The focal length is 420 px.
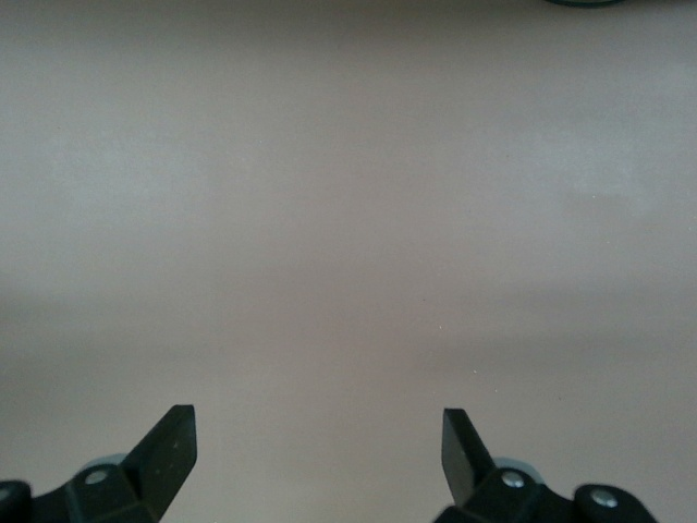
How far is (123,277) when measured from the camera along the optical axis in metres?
0.553

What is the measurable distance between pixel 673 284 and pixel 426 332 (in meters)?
0.342

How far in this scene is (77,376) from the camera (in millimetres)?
568

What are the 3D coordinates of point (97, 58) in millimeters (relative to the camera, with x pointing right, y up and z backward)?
(-317, 256, -521)

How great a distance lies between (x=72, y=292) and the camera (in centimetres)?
55.4

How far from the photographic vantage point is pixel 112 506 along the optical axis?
9.5 centimetres

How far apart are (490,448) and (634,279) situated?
304 millimetres

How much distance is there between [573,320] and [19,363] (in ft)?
2.470

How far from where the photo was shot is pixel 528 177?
1.794ft

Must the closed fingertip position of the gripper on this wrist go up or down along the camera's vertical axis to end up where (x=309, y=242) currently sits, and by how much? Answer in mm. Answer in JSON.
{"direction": "up", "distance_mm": 87}

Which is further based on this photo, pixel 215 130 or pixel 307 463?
pixel 307 463

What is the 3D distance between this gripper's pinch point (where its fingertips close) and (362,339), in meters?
0.407

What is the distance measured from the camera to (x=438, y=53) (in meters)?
0.528

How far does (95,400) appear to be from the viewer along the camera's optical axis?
1.876 feet

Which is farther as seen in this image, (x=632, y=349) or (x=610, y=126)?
(x=632, y=349)

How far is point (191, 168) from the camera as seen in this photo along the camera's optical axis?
539 mm

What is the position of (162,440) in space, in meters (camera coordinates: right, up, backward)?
(-0.056, -0.053, -0.124)

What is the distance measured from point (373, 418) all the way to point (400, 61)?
47.3 centimetres

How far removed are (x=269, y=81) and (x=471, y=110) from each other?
10.16 inches

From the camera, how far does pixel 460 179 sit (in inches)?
21.48

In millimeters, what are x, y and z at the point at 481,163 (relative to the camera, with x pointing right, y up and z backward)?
(169, 128, -544)

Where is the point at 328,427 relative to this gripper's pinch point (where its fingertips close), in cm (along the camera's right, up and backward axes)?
(-2.1, -16.8, -41.8)

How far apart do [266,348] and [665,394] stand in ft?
1.835

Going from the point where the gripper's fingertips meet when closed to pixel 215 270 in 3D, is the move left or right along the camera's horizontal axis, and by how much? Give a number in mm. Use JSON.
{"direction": "left", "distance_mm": 168}

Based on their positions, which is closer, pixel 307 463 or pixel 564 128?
pixel 564 128
